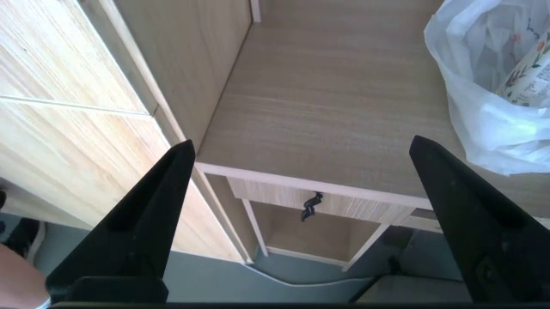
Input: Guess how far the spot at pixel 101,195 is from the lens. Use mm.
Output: From the lens, the spot at pixel 101,195 is about 551 mm away.
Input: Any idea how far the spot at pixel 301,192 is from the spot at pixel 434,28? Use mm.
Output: Straight-line distance, the spot at pixel 301,192 to the spot at pixel 434,28: 352 mm.
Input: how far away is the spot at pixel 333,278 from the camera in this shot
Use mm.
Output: The range from the camera to the spot at pixel 333,278 is 940 mm.
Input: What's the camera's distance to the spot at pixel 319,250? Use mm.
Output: The spot at pixel 319,250 appears at a camera distance of 879 mm.
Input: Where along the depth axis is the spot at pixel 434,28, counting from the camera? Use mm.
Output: From the viewpoint of this photo, the spot at pixel 434,28 is 464 mm away.
